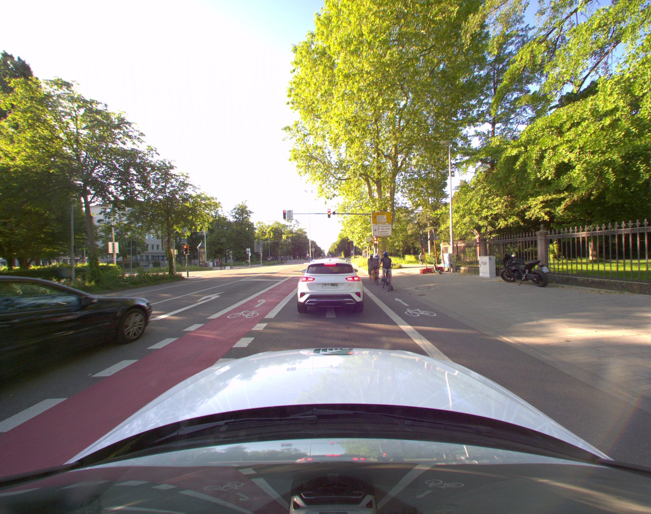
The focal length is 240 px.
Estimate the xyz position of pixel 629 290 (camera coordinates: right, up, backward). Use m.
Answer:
(8.33, -0.95, -6.78)

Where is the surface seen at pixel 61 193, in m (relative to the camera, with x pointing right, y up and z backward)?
(-16.17, 3.68, -14.68)

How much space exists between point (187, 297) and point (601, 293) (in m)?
13.6

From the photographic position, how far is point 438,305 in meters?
7.55

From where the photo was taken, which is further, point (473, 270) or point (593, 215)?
point (593, 215)

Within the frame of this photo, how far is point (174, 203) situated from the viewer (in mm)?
20362

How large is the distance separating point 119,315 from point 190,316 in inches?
93.4

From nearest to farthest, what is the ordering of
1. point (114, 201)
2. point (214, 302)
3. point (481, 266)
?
point (214, 302), point (481, 266), point (114, 201)

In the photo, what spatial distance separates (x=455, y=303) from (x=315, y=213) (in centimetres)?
1701

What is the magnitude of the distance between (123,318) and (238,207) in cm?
6763

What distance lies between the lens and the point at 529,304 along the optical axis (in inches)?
254

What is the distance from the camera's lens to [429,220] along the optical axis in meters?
73.0

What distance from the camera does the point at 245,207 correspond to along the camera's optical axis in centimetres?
6245

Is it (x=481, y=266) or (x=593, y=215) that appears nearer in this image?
(x=481, y=266)

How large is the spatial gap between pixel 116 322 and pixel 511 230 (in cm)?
3810

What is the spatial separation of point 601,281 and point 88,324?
1271 cm

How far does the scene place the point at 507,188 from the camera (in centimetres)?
1070

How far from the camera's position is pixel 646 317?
477 centimetres

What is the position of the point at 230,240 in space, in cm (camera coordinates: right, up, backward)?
(-2709, 406, -6616)

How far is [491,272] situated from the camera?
39.3 feet

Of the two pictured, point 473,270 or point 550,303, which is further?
point 473,270

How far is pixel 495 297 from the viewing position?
7713 millimetres

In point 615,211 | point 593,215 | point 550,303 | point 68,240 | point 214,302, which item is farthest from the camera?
point 593,215
